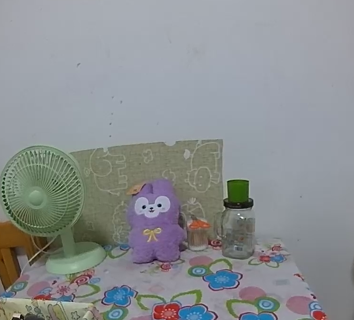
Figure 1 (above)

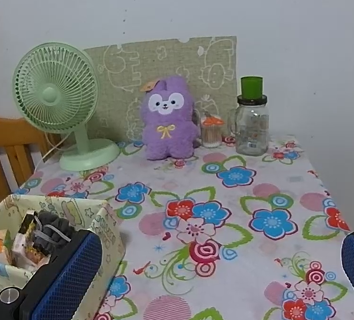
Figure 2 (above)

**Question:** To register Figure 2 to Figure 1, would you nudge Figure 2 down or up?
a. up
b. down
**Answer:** b. down

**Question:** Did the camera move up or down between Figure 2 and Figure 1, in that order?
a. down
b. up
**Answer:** b. up

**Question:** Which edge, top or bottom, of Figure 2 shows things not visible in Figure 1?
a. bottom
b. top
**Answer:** a. bottom

